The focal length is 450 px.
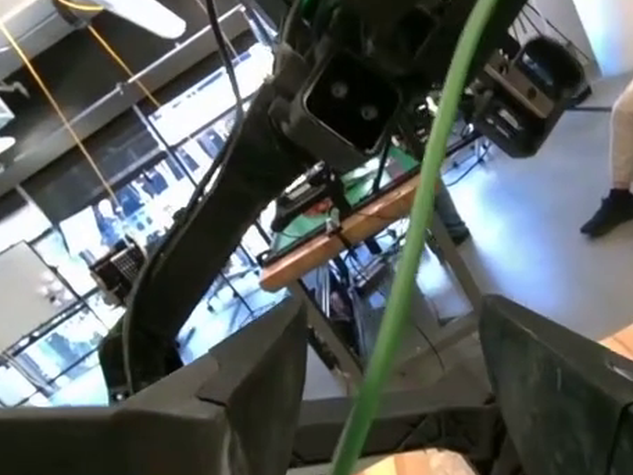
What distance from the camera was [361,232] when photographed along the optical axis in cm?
159.3

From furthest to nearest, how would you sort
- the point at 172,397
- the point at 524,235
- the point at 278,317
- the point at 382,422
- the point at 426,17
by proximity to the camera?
the point at 524,235 → the point at 382,422 → the point at 426,17 → the point at 278,317 → the point at 172,397

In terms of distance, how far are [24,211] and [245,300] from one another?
217.1 centimetres

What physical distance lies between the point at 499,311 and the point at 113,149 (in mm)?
4485

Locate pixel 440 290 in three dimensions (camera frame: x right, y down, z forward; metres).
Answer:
(0.644, 0.277, 2.283)

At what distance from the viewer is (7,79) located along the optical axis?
13.303ft

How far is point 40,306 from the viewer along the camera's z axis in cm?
439.6

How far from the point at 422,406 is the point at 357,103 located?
23.3 cm

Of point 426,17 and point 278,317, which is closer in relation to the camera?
point 278,317

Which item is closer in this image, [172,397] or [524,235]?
[172,397]

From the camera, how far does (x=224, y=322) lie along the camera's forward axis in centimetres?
420.4

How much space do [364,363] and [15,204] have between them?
3.854 meters

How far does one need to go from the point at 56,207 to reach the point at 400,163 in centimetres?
370.9

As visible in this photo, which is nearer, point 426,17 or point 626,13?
point 426,17

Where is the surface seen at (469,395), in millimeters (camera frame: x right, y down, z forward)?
(120, 123, 340)

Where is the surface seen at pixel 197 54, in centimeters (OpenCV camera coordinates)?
(-99.5, -154.0, 387.1)

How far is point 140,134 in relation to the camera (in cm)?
407.0

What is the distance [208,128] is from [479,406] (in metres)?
3.984

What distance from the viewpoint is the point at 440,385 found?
0.357 metres

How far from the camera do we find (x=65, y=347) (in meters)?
4.483

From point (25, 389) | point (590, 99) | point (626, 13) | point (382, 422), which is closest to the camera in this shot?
point (382, 422)

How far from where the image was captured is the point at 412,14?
21.3 centimetres

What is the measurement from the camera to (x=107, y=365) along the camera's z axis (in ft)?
0.998
